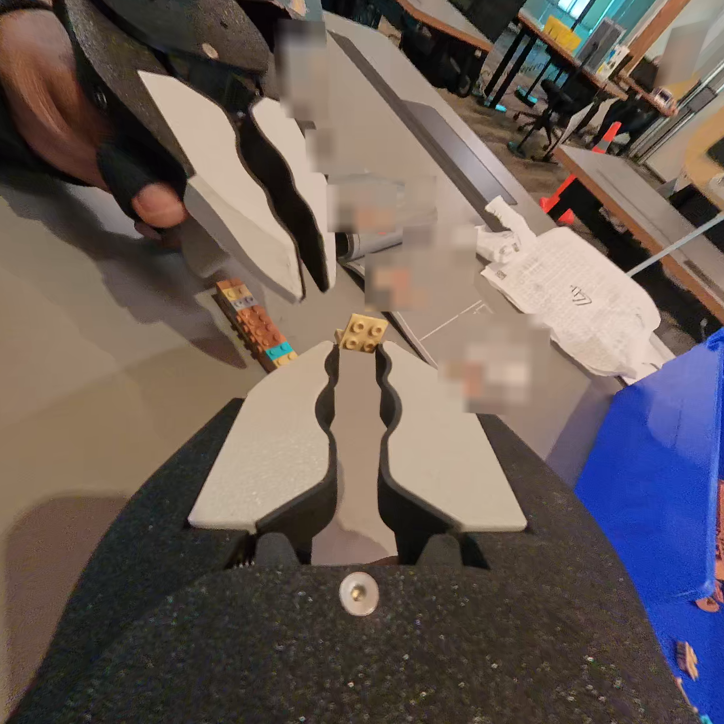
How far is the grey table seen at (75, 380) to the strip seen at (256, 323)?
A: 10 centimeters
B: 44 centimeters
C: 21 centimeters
A: 10 centimeters
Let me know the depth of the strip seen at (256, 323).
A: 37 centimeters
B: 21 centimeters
B: 21 centimeters
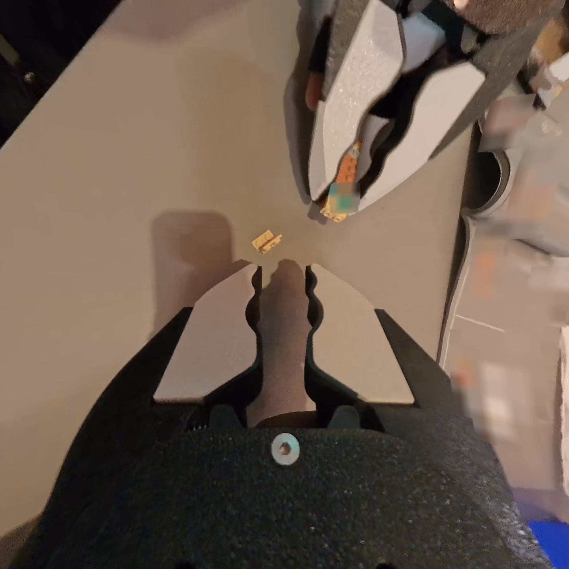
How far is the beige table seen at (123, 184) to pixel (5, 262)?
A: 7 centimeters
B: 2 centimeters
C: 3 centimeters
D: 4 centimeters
A: 7 centimeters
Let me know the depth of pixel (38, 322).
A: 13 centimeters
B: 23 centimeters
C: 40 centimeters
A: 13 centimeters
